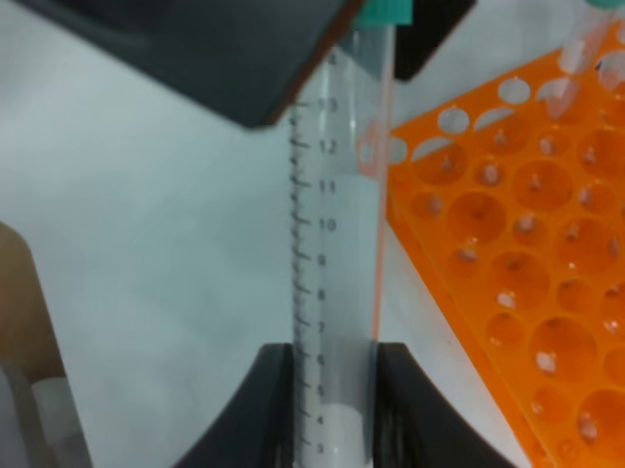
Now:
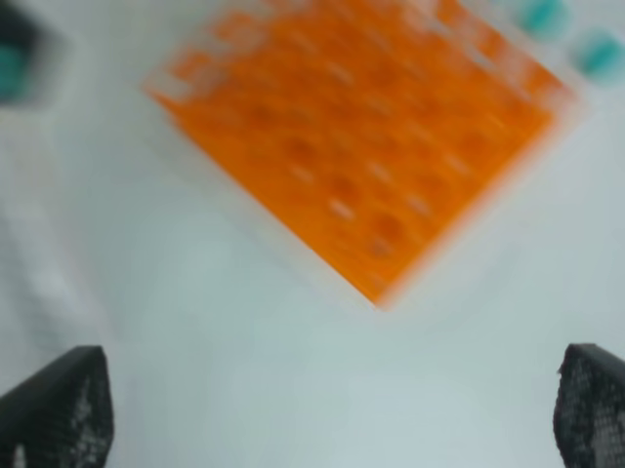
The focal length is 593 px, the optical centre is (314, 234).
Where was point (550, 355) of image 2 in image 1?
out of view
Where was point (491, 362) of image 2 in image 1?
out of view
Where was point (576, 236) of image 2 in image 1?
out of view
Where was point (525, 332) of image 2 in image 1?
out of view
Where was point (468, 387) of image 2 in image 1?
out of view
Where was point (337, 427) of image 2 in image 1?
out of view
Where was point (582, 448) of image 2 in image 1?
on the gripper
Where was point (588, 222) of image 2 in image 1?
out of view
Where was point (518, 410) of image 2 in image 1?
out of view
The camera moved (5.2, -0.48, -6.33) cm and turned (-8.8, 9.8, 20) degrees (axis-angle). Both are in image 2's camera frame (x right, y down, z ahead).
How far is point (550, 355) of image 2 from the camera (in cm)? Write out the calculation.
Match in image 1: out of view, so can't triangulate
Estimated depth ≈ 37.5 cm
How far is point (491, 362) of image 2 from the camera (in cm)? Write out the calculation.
Match in image 1: out of view, so can't triangulate
Estimated depth ≈ 37.6 cm
